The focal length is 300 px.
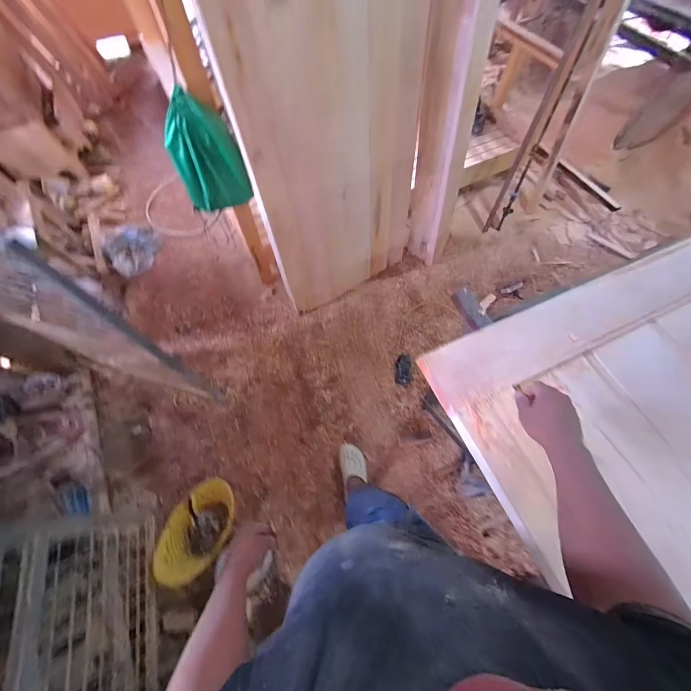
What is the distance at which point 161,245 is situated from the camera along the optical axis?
1915 mm

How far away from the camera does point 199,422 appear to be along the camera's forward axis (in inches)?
57.91

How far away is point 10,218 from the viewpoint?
1.431 metres

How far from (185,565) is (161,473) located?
1.284ft

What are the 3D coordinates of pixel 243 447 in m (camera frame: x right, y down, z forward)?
(-0.485, 0.485, 1.440)

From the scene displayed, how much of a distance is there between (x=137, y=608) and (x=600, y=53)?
3073mm

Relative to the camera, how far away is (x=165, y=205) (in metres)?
2.078

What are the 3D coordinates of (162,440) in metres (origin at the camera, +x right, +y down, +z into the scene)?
(-0.852, 0.445, 1.411)

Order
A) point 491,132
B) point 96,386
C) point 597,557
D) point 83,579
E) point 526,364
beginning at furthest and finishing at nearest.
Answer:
1. point 491,132
2. point 96,386
3. point 83,579
4. point 526,364
5. point 597,557

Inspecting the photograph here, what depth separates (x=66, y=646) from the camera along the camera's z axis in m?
0.771

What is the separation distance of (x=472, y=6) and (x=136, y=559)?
2184 mm

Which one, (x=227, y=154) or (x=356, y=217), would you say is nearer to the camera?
(x=227, y=154)

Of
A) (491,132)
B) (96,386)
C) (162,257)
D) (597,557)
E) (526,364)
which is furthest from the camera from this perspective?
(491,132)

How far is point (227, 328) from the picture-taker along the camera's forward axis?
66.63 inches

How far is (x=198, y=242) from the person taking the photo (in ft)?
6.381

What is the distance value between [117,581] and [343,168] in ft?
5.471

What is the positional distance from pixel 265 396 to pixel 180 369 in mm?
464

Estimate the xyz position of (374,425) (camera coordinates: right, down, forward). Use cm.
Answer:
(14.8, 40.0, 152.1)

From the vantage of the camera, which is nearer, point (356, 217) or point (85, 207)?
point (356, 217)

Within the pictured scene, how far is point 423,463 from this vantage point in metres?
1.447

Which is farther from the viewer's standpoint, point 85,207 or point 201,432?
point 85,207

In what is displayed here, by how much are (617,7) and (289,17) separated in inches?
62.05

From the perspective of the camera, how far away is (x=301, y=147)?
1.103 m
